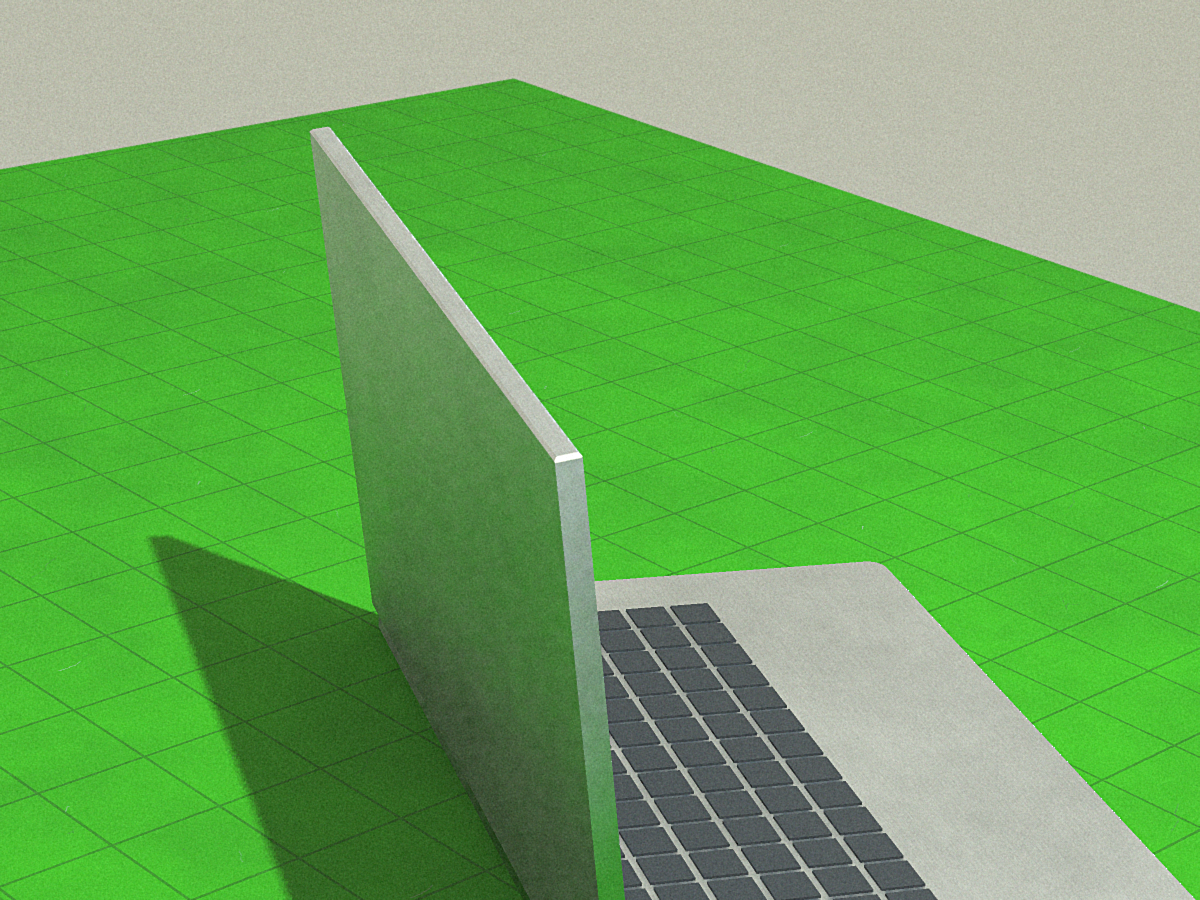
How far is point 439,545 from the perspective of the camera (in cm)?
98.5

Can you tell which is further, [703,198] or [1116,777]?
[703,198]

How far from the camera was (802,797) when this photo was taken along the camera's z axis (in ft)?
3.349

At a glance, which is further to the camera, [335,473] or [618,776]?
[335,473]

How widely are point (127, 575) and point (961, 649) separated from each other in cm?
34.4

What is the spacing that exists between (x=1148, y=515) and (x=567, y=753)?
0.540m

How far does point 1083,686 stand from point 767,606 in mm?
131

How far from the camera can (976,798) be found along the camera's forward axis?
103.0cm

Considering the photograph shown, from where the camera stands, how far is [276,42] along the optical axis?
14.922 ft

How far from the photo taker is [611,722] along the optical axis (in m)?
1.066

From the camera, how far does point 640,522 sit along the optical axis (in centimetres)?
127.2

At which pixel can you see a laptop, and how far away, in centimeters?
(705, 673), 110.8 centimeters

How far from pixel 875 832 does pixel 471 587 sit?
0.575 ft

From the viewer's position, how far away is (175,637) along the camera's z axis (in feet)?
3.731

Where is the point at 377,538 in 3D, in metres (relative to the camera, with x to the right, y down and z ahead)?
(-0.086, 0.034, 1.112)

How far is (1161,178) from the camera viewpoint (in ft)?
13.590

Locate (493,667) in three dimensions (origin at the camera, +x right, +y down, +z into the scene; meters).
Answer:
(-0.035, 0.071, 0.934)
